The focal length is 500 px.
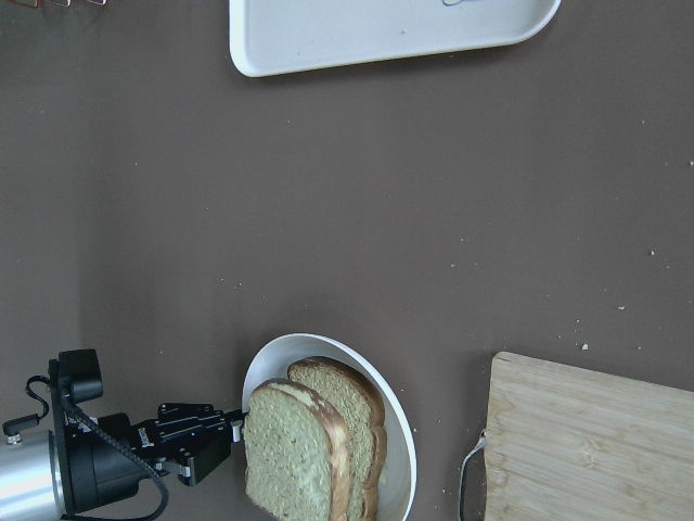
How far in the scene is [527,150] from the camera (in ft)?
1.164

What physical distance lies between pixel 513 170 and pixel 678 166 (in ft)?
0.328

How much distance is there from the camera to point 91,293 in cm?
70.7

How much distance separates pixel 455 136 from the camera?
383 millimetres

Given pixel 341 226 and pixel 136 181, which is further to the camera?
pixel 136 181

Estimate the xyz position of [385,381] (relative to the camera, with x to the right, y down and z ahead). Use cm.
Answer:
(3.0, 10.0, 41.0)

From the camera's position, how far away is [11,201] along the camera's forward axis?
0.817m

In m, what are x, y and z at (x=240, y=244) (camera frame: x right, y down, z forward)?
(-0.114, -0.015, 0.528)

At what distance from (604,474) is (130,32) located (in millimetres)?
654

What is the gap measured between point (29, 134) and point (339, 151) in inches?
22.83

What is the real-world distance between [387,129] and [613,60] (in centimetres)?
16.8

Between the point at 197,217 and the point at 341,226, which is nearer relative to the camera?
the point at 341,226

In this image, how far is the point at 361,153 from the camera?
433 millimetres

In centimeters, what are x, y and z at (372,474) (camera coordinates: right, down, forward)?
(2.1, 18.6, 43.2)

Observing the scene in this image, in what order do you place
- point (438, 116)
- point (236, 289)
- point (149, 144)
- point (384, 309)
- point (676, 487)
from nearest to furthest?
point (676, 487) < point (438, 116) < point (384, 309) < point (236, 289) < point (149, 144)

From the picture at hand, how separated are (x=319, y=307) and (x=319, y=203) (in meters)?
0.098

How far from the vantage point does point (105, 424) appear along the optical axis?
432 millimetres

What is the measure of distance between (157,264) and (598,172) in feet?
1.614

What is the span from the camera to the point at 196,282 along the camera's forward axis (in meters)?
0.575

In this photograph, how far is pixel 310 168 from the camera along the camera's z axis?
18.34 inches

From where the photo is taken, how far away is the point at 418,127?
40.1 cm

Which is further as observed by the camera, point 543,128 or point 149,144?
point 149,144

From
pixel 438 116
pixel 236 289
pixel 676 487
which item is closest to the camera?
pixel 676 487
